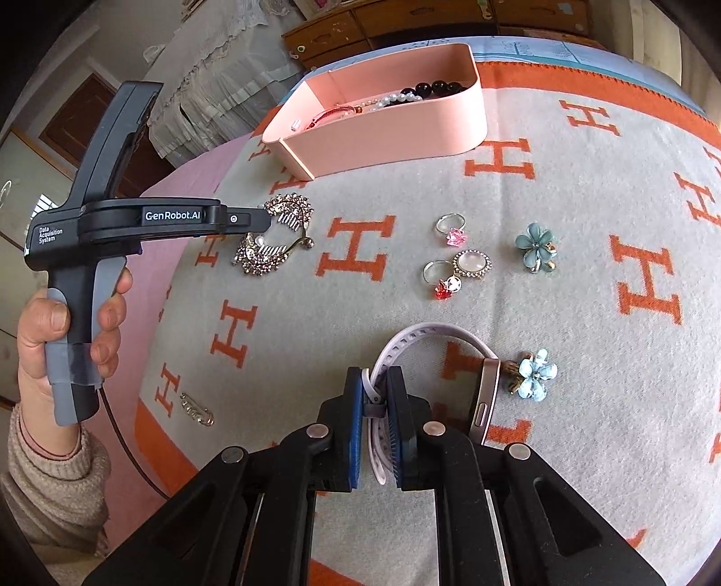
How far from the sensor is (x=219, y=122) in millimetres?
1098

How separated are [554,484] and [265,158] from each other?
0.36 meters

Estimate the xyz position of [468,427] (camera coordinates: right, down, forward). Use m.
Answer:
(0.040, 0.049, 0.105)

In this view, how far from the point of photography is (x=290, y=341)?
0.534ft

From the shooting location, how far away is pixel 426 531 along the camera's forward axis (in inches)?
3.84

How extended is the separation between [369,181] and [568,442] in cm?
19.9

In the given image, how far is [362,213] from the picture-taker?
17.5cm

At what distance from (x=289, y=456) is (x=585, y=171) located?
212 millimetres

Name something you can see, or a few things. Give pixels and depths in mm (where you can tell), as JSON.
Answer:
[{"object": "small pin", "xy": [197, 409], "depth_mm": 179}, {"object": "combs", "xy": [264, 261], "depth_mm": 194}, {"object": "wooden dresser", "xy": [383, 22]}, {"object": "round brooch", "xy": [471, 264], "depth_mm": 132}, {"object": "pink smartwatch", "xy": [432, 355], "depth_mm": 127}]

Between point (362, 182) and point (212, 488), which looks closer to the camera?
point (212, 488)

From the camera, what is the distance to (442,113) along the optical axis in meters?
0.13

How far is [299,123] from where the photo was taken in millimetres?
224

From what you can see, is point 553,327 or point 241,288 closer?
point 553,327

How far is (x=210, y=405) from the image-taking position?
6.92 inches

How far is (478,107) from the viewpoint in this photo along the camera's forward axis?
0.13 meters

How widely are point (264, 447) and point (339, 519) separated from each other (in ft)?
0.21

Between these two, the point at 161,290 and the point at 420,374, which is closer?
the point at 420,374

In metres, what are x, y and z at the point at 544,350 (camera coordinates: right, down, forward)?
(0.077, 0.018, 0.106)
